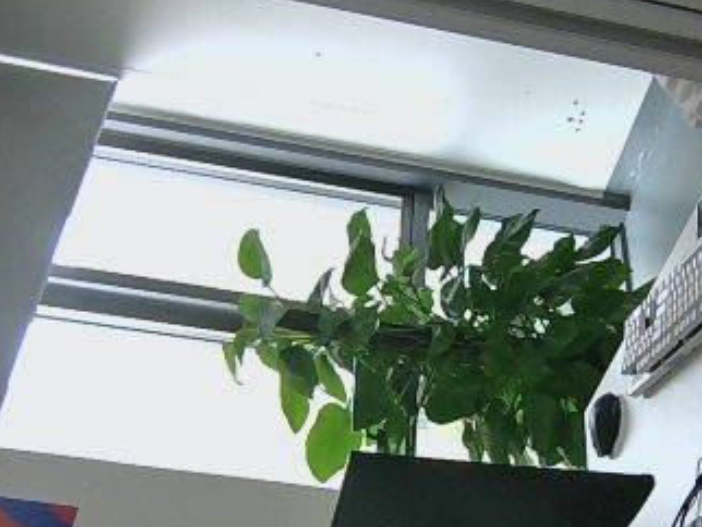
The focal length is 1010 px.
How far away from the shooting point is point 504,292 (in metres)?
3.08

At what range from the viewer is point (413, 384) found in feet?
10.35

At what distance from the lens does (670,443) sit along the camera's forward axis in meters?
1.33

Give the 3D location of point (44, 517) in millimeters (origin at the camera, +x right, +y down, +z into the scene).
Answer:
(-788, 660, 2702)

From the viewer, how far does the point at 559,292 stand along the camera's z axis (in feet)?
10.01

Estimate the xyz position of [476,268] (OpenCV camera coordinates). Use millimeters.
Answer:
(394, 16, 3194)

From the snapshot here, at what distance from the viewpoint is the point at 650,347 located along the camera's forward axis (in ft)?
4.52

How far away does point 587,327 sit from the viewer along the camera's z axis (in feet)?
9.66

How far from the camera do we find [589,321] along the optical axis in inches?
116.93

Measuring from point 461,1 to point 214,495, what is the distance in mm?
2556

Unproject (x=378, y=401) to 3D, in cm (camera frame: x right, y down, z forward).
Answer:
(8.1, 42.2, 308.9)

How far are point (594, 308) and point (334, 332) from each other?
79.6 cm

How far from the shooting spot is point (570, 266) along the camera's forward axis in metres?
3.08

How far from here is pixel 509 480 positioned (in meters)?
1.00
